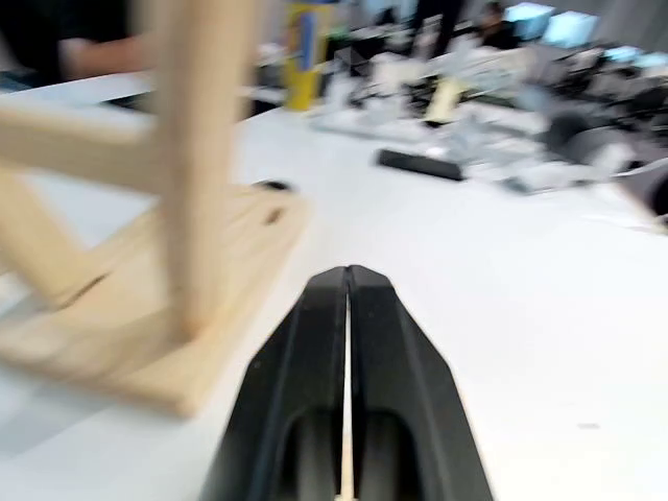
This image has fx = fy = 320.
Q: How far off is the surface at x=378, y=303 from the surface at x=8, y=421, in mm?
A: 209
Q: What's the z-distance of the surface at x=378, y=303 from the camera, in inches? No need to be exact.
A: 3
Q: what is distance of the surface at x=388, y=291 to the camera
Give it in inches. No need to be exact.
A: 3
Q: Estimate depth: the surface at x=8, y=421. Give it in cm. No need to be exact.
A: 16
